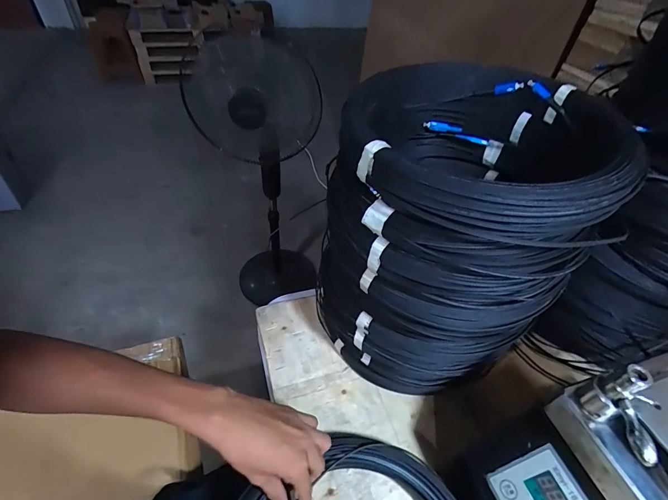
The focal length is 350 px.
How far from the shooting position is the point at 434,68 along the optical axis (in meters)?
0.456

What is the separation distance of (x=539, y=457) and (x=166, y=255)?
5.803ft

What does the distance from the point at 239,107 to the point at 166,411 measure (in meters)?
0.865

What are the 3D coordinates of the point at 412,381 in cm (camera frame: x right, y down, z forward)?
(11.9, 20.0, 52.2)

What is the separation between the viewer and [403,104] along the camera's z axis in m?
0.464

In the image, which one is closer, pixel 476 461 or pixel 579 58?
pixel 476 461

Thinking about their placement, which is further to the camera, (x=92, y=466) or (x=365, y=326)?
(x=92, y=466)

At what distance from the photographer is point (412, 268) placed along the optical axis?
35.6 centimetres

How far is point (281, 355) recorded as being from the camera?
599 millimetres

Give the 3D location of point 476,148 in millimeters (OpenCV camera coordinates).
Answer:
(215, -154, 523)

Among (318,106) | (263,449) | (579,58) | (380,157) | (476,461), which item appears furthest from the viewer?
(318,106)

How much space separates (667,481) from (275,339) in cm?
50.9

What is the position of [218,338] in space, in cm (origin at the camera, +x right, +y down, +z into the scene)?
(-53.8, 41.1, 160.3)

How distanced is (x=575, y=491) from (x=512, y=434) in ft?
0.225

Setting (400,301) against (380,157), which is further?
(400,301)

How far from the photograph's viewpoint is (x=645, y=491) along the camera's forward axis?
283 millimetres

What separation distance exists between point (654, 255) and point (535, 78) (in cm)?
30.3

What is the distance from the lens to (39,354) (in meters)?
0.346

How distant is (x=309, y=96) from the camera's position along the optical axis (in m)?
1.080

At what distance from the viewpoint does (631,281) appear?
1.703ft

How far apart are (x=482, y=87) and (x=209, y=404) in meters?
0.517

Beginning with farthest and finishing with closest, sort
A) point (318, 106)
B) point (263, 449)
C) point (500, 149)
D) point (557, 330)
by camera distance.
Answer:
point (318, 106)
point (557, 330)
point (500, 149)
point (263, 449)

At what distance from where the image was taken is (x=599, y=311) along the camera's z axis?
547 millimetres
